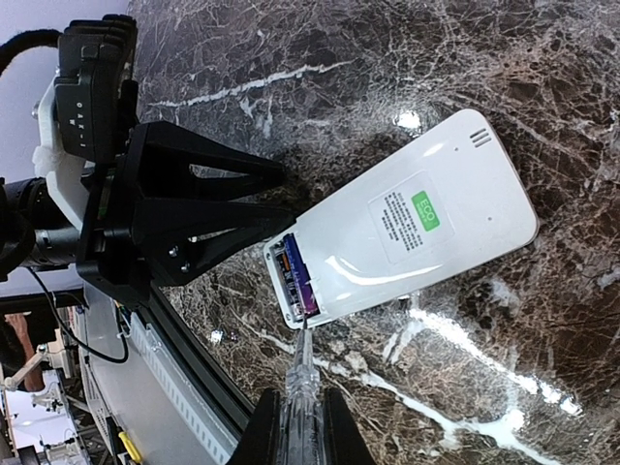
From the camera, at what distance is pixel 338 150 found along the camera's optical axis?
0.168 metres

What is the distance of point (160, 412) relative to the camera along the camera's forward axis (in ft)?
1.224

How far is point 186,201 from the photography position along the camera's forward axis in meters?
0.145

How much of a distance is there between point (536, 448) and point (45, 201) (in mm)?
271

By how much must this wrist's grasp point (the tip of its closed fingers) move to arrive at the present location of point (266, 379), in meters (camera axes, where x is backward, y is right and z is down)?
(-0.124, -0.024, 0.051)

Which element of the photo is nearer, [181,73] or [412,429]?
[412,429]

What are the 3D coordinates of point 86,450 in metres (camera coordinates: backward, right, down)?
(-2.222, -2.029, 2.060)

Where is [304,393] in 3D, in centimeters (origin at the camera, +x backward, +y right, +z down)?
(-8.7, 0.1, 4.5)

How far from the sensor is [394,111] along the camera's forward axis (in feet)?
0.473

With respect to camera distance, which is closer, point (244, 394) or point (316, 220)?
point (316, 220)

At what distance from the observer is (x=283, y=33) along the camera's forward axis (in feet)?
0.623

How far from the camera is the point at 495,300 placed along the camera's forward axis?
0.386 feet

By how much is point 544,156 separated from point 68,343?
1402 millimetres

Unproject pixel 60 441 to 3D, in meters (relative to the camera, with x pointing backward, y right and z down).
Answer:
(-2.255, -2.399, 2.074)

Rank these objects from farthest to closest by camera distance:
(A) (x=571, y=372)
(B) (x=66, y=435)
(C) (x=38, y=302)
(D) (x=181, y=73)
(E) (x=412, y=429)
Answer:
(B) (x=66, y=435) → (C) (x=38, y=302) → (D) (x=181, y=73) → (E) (x=412, y=429) → (A) (x=571, y=372)

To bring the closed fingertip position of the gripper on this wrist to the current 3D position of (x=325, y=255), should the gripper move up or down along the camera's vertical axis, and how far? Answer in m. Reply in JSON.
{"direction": "up", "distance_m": 0.042}

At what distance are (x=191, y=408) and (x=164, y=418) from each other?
10.9 centimetres

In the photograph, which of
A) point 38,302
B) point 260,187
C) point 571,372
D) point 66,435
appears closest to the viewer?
point 571,372

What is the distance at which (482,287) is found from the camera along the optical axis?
12.2 cm

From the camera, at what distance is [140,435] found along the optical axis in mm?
470

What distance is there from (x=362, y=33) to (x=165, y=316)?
31.5cm

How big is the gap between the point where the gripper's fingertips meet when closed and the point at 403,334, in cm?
7.2

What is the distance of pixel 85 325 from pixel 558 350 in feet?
3.022

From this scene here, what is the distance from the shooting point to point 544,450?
0.097 m

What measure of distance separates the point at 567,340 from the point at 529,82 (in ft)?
0.336

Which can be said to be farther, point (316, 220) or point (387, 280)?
point (316, 220)

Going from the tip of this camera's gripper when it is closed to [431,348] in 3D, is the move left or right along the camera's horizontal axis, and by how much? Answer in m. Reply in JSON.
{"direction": "right", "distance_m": 0.059}
